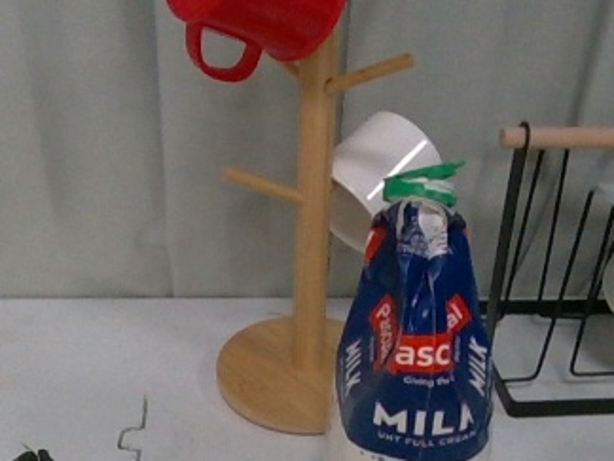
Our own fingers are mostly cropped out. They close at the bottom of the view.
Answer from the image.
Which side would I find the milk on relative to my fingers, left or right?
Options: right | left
right
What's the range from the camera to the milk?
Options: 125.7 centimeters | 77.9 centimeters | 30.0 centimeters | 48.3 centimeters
30.0 centimeters
